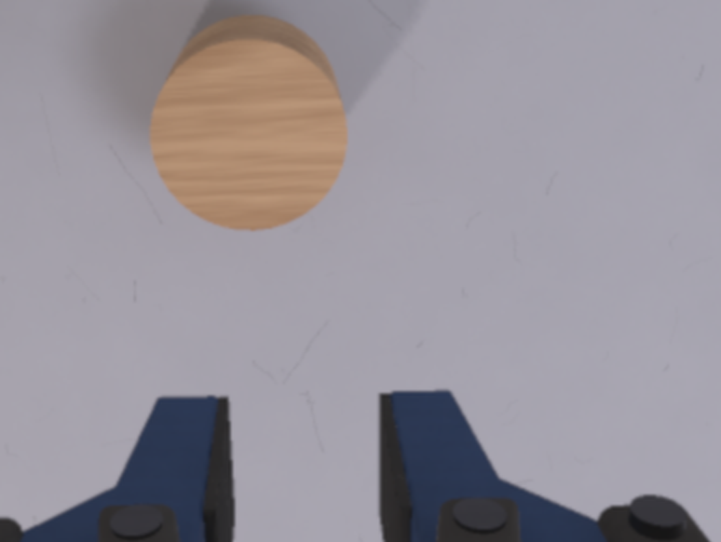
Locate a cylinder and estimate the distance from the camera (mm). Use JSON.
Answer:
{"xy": [249, 124], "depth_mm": 202}

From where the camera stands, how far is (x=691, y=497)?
0.932ft

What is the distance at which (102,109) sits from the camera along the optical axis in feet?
0.75

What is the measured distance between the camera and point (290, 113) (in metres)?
0.20

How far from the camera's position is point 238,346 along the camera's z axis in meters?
0.26

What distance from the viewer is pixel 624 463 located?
278mm

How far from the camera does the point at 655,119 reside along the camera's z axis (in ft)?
0.79

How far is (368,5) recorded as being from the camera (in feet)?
0.74
